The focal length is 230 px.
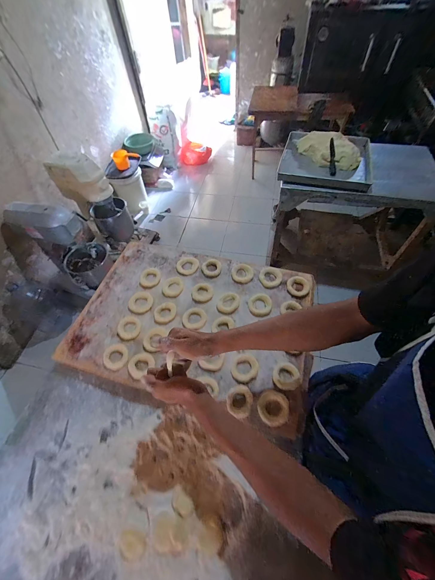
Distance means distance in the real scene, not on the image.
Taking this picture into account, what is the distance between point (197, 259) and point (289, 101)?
90.79 inches

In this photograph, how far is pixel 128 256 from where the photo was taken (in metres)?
0.763

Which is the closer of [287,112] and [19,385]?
[19,385]

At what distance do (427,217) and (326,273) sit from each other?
665 mm

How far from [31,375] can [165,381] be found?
1.627 meters

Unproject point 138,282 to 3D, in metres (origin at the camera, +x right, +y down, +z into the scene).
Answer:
(-0.233, -0.021, 0.692)

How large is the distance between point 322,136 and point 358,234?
3.200 ft

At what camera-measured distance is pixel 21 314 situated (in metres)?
1.535

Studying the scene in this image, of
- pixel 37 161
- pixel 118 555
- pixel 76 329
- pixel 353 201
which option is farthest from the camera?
pixel 37 161

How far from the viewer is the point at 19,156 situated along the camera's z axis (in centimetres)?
146.3

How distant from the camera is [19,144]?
1462mm

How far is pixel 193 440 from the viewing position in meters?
0.502

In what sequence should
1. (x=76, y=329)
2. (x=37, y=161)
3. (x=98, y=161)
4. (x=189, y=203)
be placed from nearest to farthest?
1. (x=76, y=329)
2. (x=37, y=161)
3. (x=98, y=161)
4. (x=189, y=203)

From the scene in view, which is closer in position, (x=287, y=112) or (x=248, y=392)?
(x=248, y=392)

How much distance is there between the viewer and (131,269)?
71.7 cm

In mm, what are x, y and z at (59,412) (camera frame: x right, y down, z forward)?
(-370, 285, 545)

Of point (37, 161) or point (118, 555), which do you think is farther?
point (37, 161)

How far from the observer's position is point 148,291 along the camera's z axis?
67.2 centimetres

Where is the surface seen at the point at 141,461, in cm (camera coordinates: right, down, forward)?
(-15.5, 35.0, 47.7)

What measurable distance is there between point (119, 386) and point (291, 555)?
0.466m

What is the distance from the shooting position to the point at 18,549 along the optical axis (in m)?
0.420

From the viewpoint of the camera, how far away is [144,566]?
0.399 metres

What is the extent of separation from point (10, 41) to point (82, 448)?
2.288 meters
